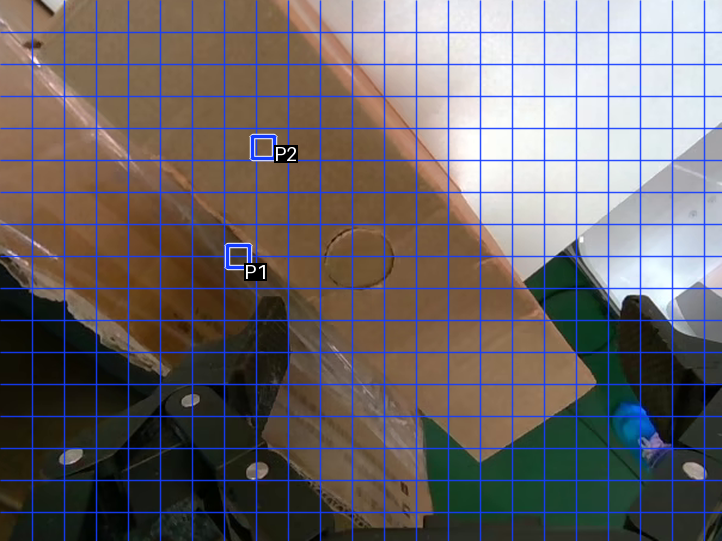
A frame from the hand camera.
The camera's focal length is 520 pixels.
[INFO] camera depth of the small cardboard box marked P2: 5.3 in
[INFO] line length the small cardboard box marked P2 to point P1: 7.7 in
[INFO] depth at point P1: 12.7 in
